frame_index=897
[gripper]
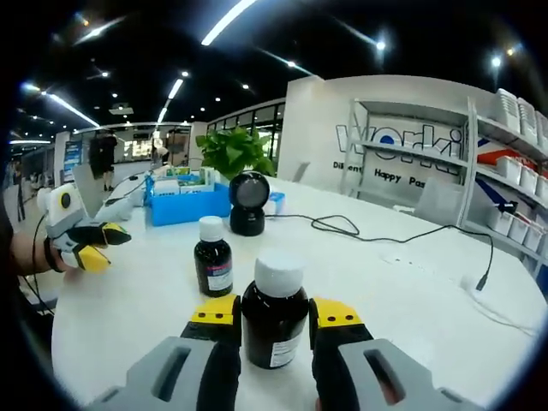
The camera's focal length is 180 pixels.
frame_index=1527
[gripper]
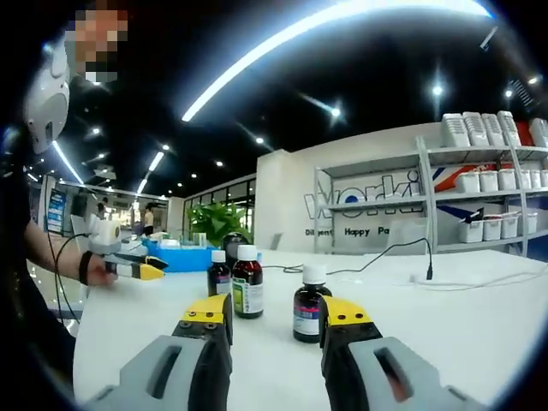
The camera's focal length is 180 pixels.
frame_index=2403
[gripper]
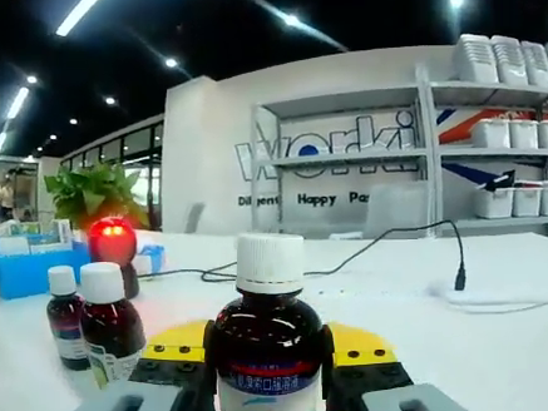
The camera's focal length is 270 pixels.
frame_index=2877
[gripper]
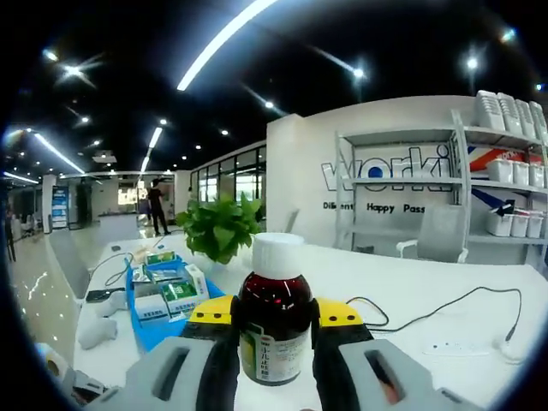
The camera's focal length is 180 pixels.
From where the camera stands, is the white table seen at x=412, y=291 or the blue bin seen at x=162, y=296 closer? The blue bin.
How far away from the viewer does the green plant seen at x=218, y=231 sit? 552mm.
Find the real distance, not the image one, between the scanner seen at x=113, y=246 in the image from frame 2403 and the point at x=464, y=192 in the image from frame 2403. 2485mm.
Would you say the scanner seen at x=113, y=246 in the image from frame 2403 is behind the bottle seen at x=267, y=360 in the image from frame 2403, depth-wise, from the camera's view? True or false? True.
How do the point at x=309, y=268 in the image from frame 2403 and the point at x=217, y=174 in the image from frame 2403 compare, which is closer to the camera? The point at x=309, y=268 in the image from frame 2403.
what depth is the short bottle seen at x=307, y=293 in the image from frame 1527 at 192mm.
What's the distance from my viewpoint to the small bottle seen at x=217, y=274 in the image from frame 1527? 314mm.
